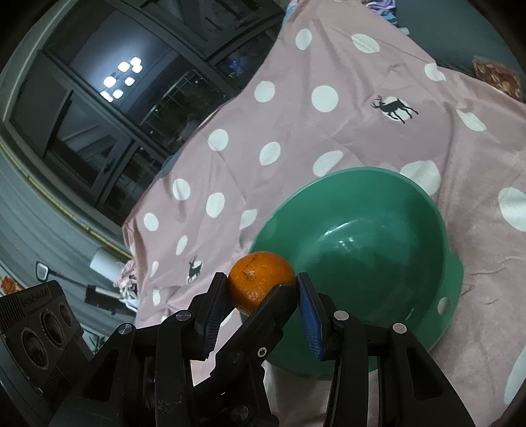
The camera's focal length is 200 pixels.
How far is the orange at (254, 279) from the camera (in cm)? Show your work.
Actual size ≈ 3.8 cm
Edges: (230, 296), (285, 259)
Size in the image = √((285 − 230)² + (296 − 259)²) = 66 px
Depth = focal length × actual size / size in the image = 200 × 3.8 / 66 = 11.5 cm
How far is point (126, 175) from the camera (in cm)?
112.7
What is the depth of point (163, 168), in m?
0.673
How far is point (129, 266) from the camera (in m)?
0.781
